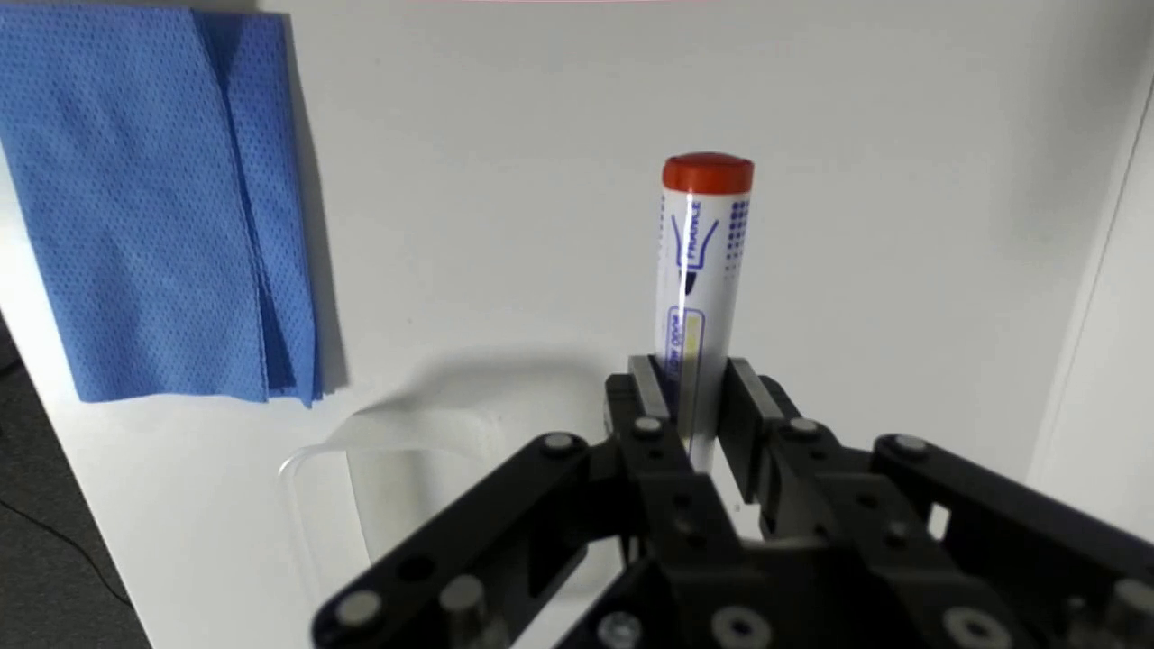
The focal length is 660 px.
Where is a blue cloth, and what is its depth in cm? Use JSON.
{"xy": [146, 105], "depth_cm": 29.3}
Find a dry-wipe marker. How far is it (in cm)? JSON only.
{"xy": [707, 178], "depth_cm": 13.5}
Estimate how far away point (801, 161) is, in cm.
31.1
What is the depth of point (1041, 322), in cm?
34.1
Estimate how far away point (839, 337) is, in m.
0.346
